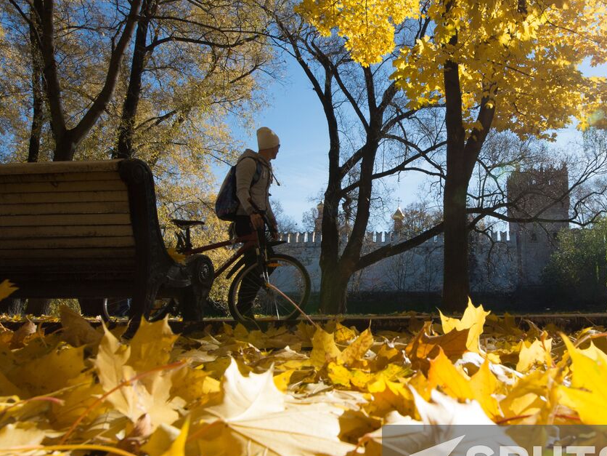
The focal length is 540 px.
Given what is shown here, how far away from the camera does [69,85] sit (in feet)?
48.2

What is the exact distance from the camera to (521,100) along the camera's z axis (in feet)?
25.5

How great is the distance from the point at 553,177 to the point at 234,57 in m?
10.8

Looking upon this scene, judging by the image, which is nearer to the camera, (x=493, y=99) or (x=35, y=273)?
(x=35, y=273)

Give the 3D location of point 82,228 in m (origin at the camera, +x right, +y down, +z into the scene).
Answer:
(-1.17, 0.00, 3.02)

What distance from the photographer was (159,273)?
3.03 meters

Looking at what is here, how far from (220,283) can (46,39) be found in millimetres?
7241

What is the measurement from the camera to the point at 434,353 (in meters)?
0.98

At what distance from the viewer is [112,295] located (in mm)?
3076

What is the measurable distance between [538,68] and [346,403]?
7740 millimetres

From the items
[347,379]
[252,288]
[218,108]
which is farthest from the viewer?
[218,108]

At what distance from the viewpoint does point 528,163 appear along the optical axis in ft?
53.2

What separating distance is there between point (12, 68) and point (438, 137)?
12.3 meters

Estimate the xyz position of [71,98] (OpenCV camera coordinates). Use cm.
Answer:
(-621, -352, 1513)

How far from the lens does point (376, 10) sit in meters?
7.81

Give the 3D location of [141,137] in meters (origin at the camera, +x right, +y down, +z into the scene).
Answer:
(-4.31, -2.45, 14.98)

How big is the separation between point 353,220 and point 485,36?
38.3 feet

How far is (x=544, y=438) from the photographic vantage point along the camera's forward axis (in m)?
0.50

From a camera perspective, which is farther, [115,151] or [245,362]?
[115,151]

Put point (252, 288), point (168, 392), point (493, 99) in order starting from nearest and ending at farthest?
1. point (168, 392)
2. point (252, 288)
3. point (493, 99)

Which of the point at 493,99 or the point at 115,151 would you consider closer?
the point at 493,99

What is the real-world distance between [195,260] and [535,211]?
54.3 ft

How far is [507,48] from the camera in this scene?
6.36 m
